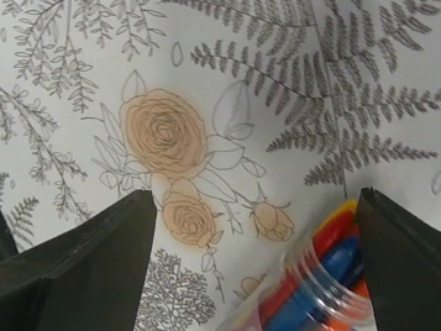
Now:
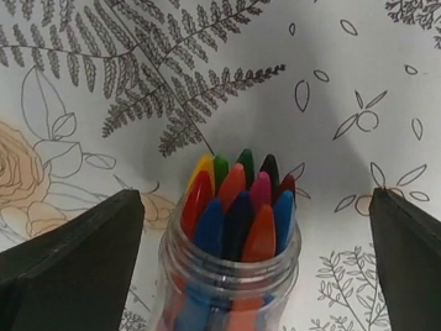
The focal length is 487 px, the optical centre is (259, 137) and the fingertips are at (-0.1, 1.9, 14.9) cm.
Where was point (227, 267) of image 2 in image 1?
[337, 288]
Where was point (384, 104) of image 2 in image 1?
out of view
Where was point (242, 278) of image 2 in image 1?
[343, 302]
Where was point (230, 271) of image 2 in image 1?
[338, 292]
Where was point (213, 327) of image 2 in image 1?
out of view
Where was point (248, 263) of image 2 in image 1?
[354, 293]
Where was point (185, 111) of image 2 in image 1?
[341, 157]
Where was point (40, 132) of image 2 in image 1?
[218, 128]
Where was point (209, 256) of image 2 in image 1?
[327, 274]
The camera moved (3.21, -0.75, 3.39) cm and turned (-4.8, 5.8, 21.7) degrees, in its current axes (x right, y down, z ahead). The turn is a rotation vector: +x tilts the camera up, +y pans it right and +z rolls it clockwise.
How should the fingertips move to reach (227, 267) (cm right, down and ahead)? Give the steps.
Same point in image 1: (337, 288)
Lens distortion: small
Corrected for the turn = (337, 288) rotated by (4.8, -5.8, -21.7) degrees = (328, 214)
Disparity in x = 328 - 227 = 101 px
Pixels from centre = 328 - 259 = 69 px
Depth = (focal length · move right - pixels from centre · move ahead) / disparity = (487 · 3.21 - 69 · 3.39) / 101 = (1563.27 - 233.91) / 101 = 1329.36 / 101 = 13.2 cm
Right of the camera = (x - centre x) · depth / focal length = (227 - 259) · 13.2 / 487 = -0.9 cm
Down from the camera = (y - centre y) · depth / focal length = (267 - 137) · 13.2 / 487 = 3.5 cm
Offset = (right, down, depth) - fingertips = (-0.9, 3.5, 13.2) - (-0.1, 1.9, 14.9) = (-0.8, 1.6, -1.7) cm
Would the fingertips close on that exact spot? yes
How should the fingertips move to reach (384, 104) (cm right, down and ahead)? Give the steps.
Same point in image 1: out of view, so can't triangulate
Depth ≈ 13.9 cm
Right of the camera = (x - centre x) · depth / focal length = (384 - 259) · 13.9 / 487 = 3.6 cm
Down from the camera = (y - centre y) · depth / focal length = (104 - 137) · 13.9 / 487 = -0.9 cm
Offset = (right, down, depth) - fingertips = (3.6, -0.9, 13.9) - (-0.1, 1.9, 14.9) = (3.7, -2.8, -1.0) cm
Would the fingertips close on that exact spot? no
